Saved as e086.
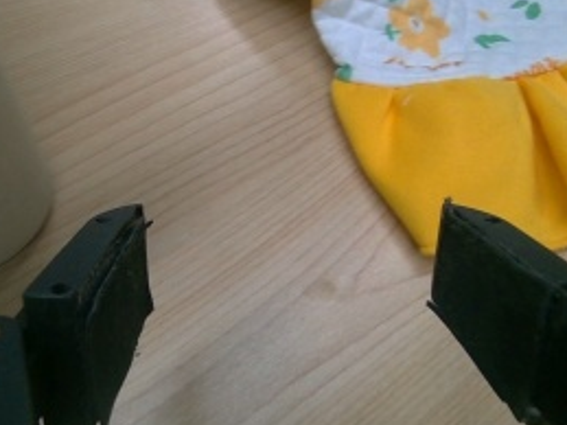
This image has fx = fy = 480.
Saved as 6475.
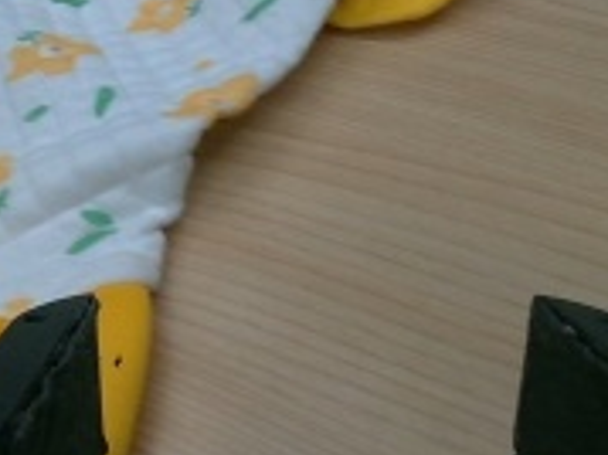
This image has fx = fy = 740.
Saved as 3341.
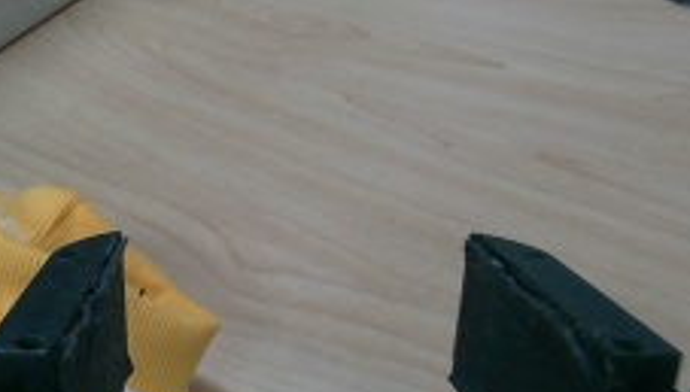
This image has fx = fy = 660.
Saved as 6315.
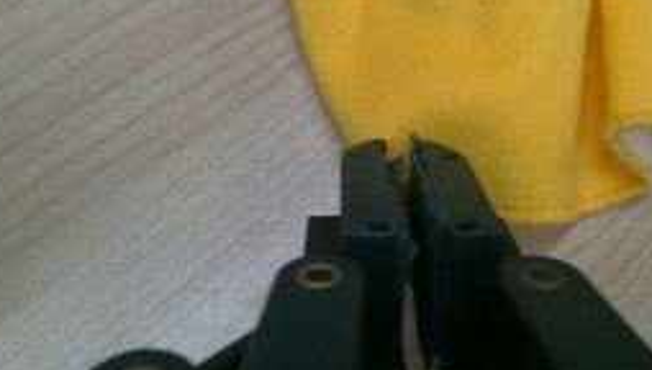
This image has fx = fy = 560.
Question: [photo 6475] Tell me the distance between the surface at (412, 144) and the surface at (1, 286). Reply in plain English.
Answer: The estimated distance from the surface at (1, 286) to the surface at (412, 144) is 11.7 centimeters.

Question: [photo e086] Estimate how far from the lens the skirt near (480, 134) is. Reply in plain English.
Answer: The estimated depth of the skirt near (480, 134) from the camera is 18.3 centimeters.

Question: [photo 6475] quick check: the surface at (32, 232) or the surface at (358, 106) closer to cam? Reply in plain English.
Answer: Out of the surface at (32, 232) and the surface at (358, 106), closest to the camera is the surface at (32, 232).

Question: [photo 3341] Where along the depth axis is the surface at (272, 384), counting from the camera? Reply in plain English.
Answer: Measured from the camera, the surface at (272, 384) is 20.8 centimeters away.

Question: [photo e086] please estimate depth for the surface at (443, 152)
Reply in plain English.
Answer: The surface at (443, 152) sits 18.0 centimeters from the camera.

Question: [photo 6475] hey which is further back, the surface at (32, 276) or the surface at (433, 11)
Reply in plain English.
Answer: Given the surface at (32, 276) and the surface at (433, 11), the farther one from the lens is the surface at (433, 11).

